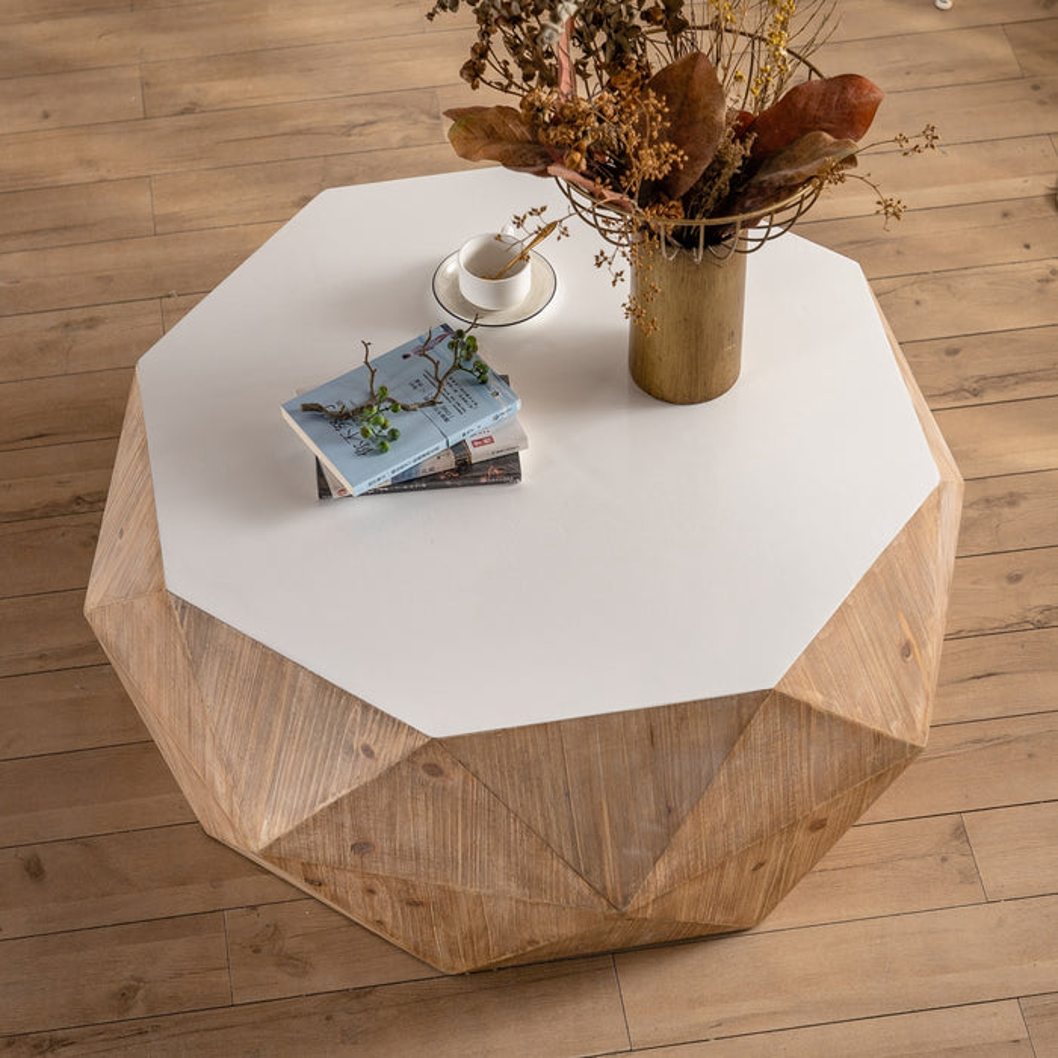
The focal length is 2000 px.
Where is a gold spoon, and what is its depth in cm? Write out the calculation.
Position in the image: (526, 250)
Endpoints: (490, 278), (556, 221)
Apparent span = √((556 - 490)² + (278 - 221)²) = 87 px
True span ≈ 9.0 cm
Distance from the camera = focal length × true span / apparent span = 2000 × 9.0 / 87 = 206.9 cm
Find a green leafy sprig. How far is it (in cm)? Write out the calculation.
Position in the image: (389, 404)
Endpoints: (331, 420), (476, 348)
Apparent span = √((476 - 331)² + (420 - 348)²) = 162 px
True span ≈ 17.4 cm
Distance from the camera = focal length × true span / apparent span = 2000 × 17.4 / 162 = 214.8 cm
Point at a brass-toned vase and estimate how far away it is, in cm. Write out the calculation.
Position in the image: (686, 324)
Endpoints: (682, 402), (691, 253)
Apparent span = √((691 - 682)² + (402 - 253)²) = 149 px
True span ≈ 16.0 cm
Distance from the camera = focal length × true span / apparent span = 2000 × 16.0 / 149 = 214.8 cm
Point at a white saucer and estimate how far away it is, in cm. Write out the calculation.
Position in the image: (496, 315)
Endpoints: (434, 295), (553, 292)
Apparent span = √((553 - 434)² + (295 - 292)²) = 119 px
True span ≈ 13.8 cm
Distance from the camera = focal length × true span / apparent span = 2000 × 13.8 / 119 = 231.9 cm
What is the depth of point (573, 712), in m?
2.01
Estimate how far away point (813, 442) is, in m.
2.20
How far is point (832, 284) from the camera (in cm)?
233.4
